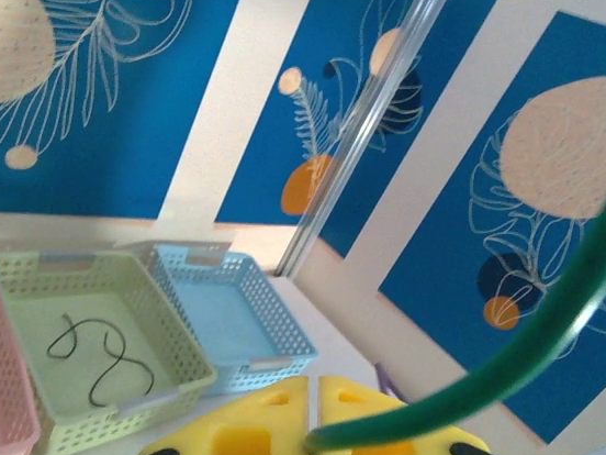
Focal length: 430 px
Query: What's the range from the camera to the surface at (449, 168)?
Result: 853 mm
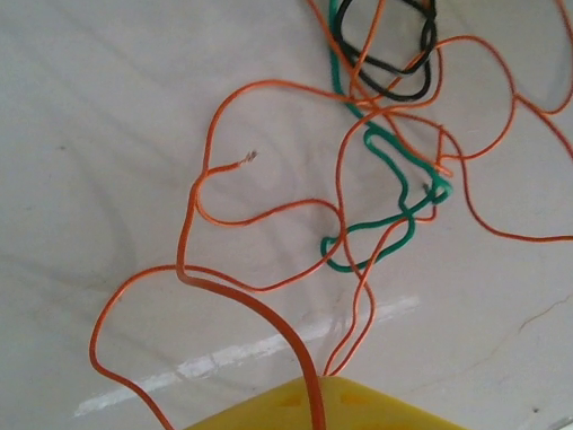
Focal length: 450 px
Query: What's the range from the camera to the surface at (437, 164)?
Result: 194 mm
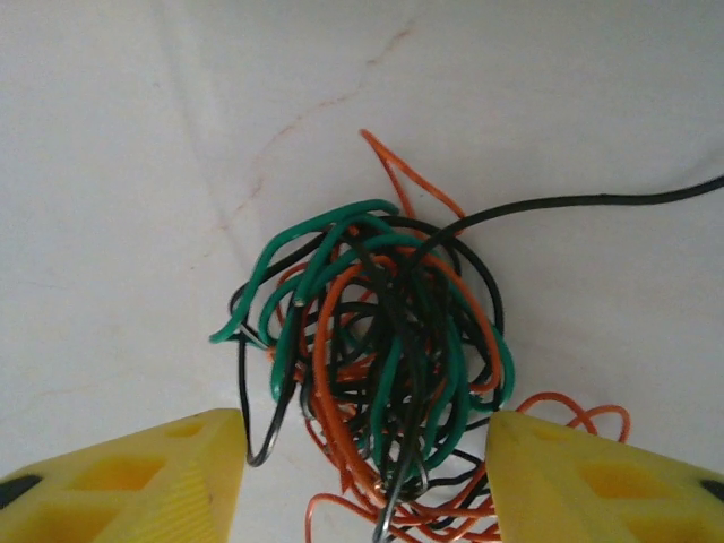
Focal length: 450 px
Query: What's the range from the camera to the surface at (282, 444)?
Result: 160 mm
